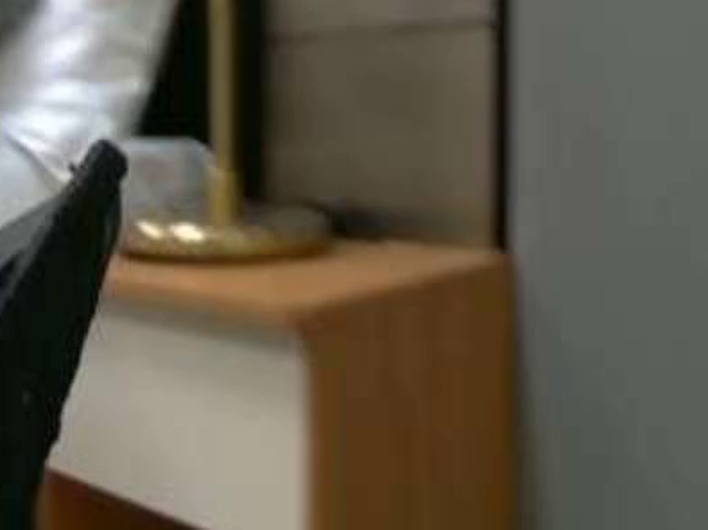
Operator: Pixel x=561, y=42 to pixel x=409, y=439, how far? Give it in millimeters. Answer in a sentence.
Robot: A string stretched from pixel x=561, y=42 to pixel x=409, y=439 would measure 329mm.
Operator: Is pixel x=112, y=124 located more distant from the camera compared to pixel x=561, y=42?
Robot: yes
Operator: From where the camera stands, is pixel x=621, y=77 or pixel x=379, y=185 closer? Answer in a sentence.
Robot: Of pixel x=621, y=77 and pixel x=379, y=185, the camera is closer to pixel x=621, y=77.
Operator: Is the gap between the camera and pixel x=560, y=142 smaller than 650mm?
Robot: no
